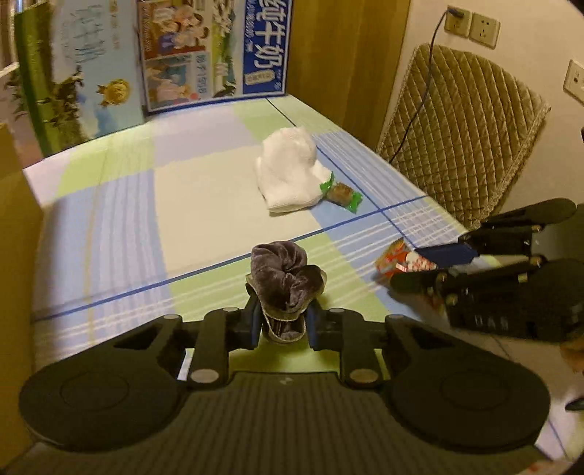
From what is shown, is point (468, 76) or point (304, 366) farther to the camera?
point (468, 76)

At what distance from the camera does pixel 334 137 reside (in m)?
0.397

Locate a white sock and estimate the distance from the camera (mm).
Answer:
(288, 175), 264 mm

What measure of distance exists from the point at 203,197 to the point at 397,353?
0.814ft

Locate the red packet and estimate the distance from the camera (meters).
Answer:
[397,258], 0.193 meters

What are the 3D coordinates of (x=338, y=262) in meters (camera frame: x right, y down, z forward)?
(0.046, 0.027, 0.232)

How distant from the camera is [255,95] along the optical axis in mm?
491

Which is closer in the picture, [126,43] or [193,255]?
[193,255]

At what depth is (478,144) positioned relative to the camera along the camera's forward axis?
21.14 inches

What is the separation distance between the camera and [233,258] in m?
0.225

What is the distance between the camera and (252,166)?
0.324 m

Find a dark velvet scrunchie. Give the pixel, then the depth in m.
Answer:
(287, 283), 0.134 m

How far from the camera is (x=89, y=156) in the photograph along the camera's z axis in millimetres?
328

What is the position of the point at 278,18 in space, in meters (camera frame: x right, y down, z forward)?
(-0.013, -0.394, 0.390)

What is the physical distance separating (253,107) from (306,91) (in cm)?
25.8

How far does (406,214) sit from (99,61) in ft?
1.601

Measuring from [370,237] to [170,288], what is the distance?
187mm

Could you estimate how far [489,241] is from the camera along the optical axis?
6.15 inches

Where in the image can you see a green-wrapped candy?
(343,193)

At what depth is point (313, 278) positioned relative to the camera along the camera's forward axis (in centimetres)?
14.1

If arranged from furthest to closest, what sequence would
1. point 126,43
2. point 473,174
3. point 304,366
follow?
point 473,174, point 126,43, point 304,366

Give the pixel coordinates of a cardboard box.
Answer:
[15,227]
